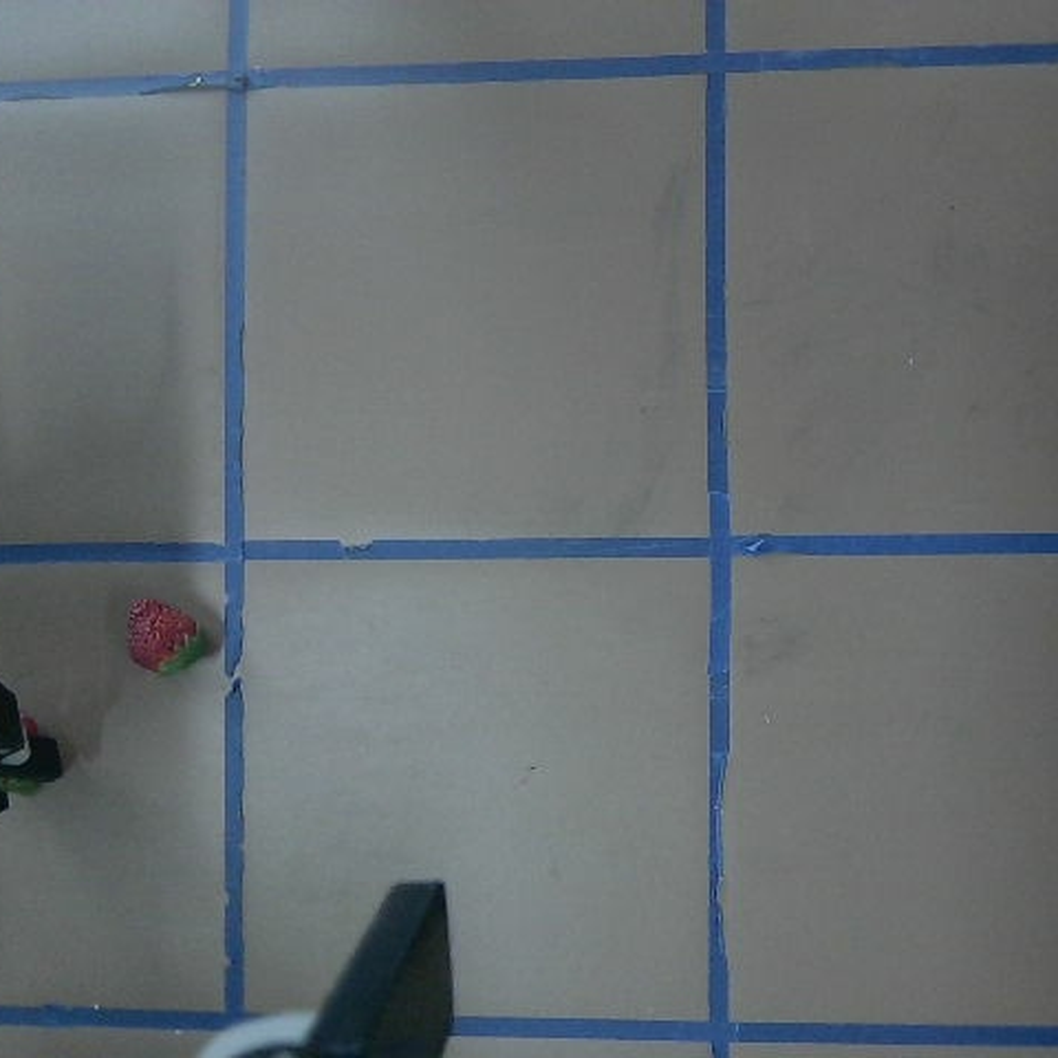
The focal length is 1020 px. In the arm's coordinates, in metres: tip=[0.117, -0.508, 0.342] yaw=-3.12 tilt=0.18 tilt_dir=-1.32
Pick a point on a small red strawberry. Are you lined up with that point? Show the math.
Small red strawberry: pixel (166, 638)
Going straight down, the gripper lands at: (739, 696)
Gap right in the picture ≈ -0.272 m
Gap up in the picture ≈ 0.036 m
Picture right, in the arm's axes = (cos(yaw), sin(yaw)) = (cos(-3.12), sin(-3.12)) = (-1.000, -0.022)
Picture up, in the arm's axes = (-sin(yaw), cos(yaw)) = (0.022, -1.000)
Move = gap right · picture right + gap up · picture up = -0.272 · (-1.000, -0.022) + 0.036 · (0.022, -1.000) = (0.273, -0.030) m
Goal = tip + move = (0.117, -0.508) + (0.273, -0.030) = (0.390, -0.538) m
Distance to move = √(0.273² + (-0.030)²) = 0.275 m
Lined up (within 0.02 m)? 0.275 ≥ 0.02, so no
